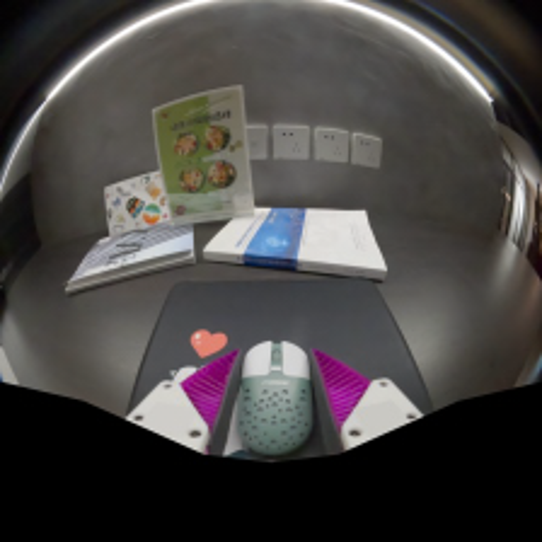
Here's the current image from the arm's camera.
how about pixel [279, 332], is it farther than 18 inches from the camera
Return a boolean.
false
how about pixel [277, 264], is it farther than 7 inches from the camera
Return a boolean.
true
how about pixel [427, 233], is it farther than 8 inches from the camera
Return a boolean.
true
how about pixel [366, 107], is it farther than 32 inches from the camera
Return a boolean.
false
